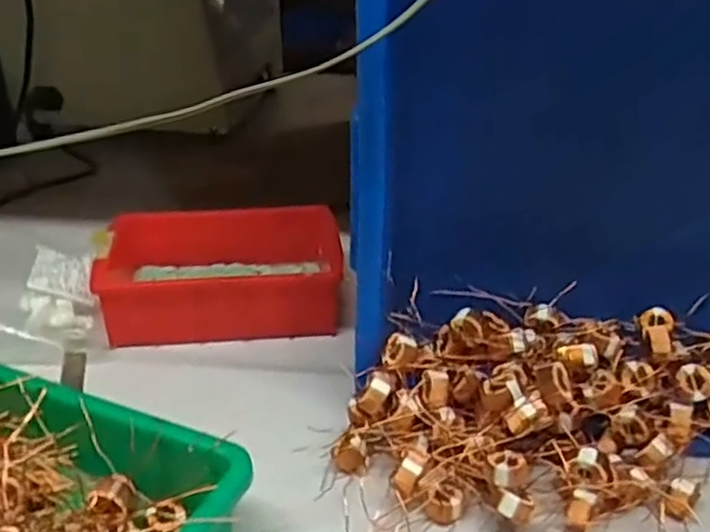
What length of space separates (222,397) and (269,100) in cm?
57.6

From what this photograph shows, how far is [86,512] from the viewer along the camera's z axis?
15.36 inches

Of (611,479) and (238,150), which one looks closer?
(611,479)

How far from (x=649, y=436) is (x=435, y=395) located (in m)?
0.13

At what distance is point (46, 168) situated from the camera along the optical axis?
0.84 meters

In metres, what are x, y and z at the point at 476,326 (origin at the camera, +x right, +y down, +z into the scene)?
(0.077, 0.039, 0.451)

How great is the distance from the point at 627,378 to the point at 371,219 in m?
0.19

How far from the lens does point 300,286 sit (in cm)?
56.0

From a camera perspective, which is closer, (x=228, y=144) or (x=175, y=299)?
(x=175, y=299)

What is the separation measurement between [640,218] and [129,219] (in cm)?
51.5

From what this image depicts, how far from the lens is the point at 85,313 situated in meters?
0.60

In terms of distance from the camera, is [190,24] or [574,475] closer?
[574,475]

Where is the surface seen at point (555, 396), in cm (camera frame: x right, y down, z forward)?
(11.8, 7.6, 41.7)

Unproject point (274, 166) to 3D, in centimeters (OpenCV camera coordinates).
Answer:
(-9.6, -11.7, 84.5)

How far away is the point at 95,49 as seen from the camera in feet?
2.97

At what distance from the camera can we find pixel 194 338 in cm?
57.5

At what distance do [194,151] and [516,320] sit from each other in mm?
534

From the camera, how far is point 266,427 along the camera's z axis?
0.61m

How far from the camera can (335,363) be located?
60.1 cm

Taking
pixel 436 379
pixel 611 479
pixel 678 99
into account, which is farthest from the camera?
pixel 678 99

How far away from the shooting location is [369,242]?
0.44 m

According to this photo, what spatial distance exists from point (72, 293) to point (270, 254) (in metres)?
0.17

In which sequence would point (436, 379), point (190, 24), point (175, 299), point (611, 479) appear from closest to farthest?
point (611, 479) → point (436, 379) → point (175, 299) → point (190, 24)
